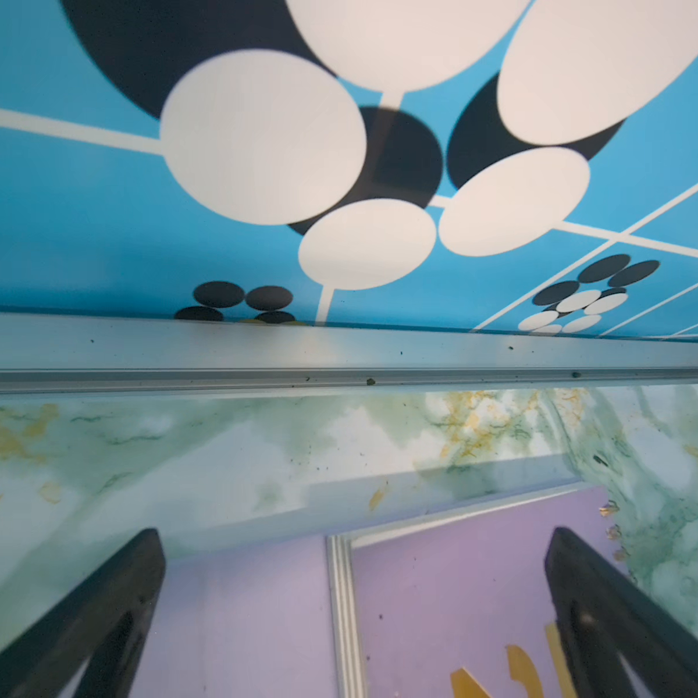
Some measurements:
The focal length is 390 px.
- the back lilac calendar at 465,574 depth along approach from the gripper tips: 37 mm
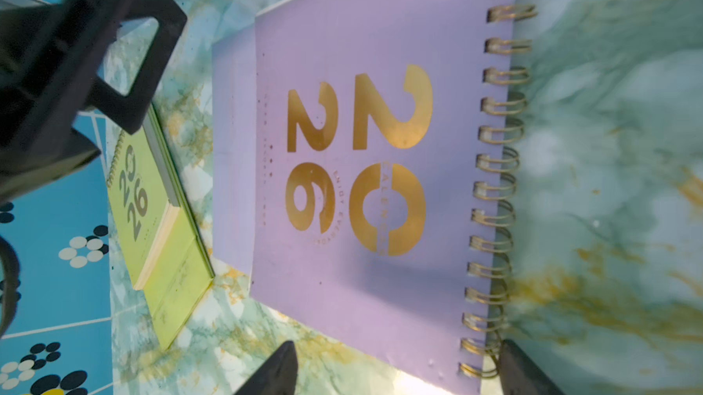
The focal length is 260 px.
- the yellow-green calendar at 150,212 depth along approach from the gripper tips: 165 mm
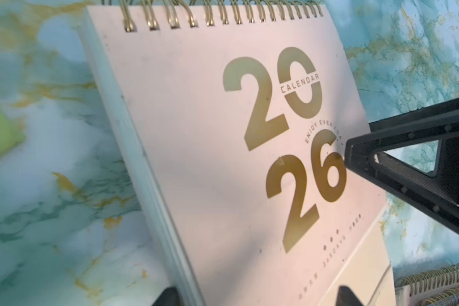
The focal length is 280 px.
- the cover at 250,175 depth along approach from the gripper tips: 40 mm
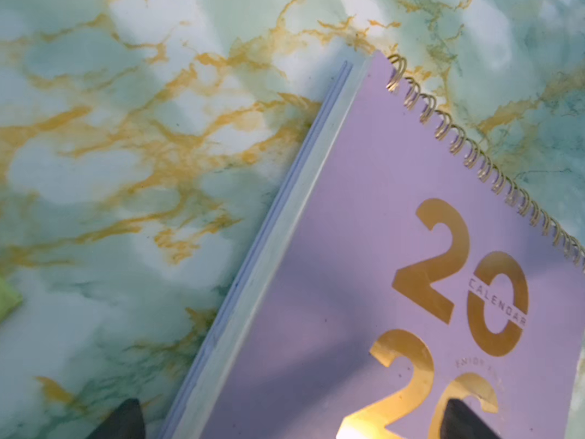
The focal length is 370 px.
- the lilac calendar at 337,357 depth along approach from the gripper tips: 18 mm
